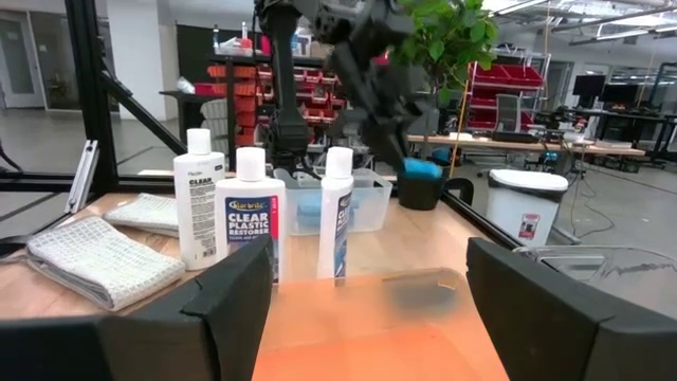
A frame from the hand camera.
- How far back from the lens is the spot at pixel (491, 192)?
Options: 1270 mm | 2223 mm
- 2223 mm
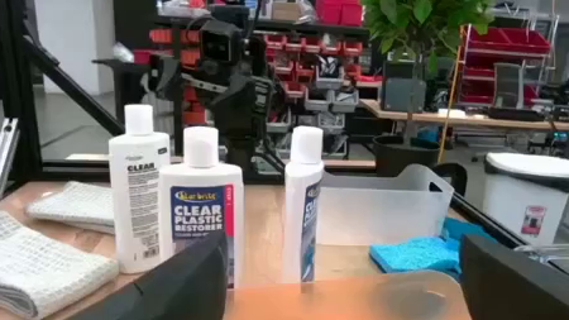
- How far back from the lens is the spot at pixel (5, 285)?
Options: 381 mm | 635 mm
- 381 mm
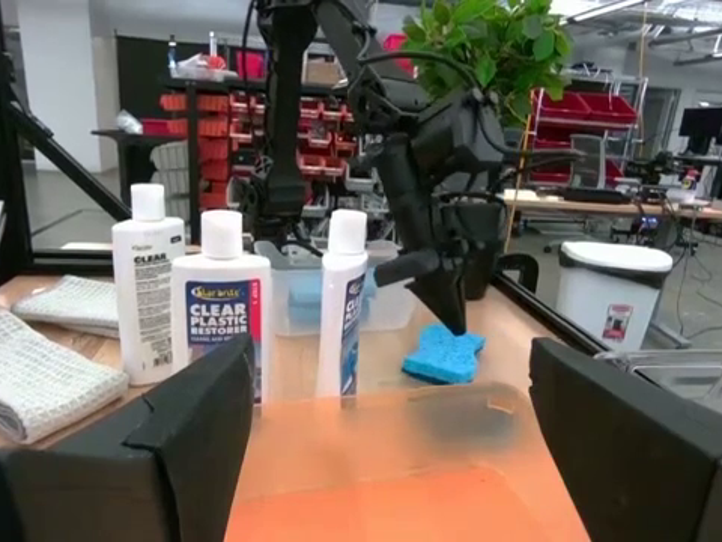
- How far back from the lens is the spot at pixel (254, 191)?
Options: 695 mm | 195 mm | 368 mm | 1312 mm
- 695 mm
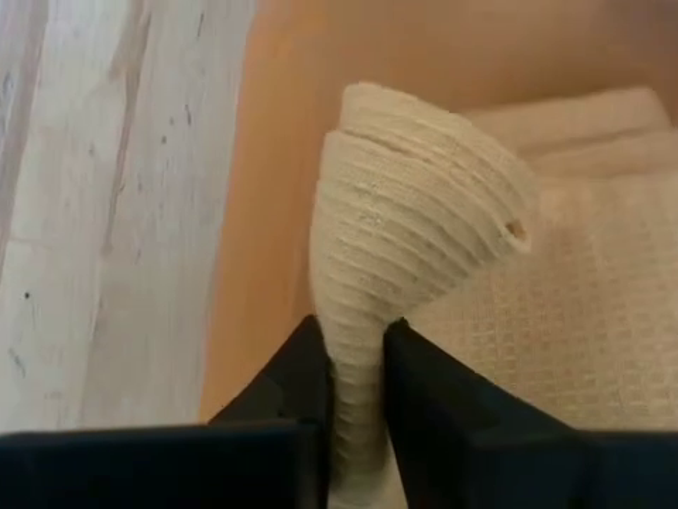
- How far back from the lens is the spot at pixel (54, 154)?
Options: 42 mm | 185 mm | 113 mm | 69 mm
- 185 mm
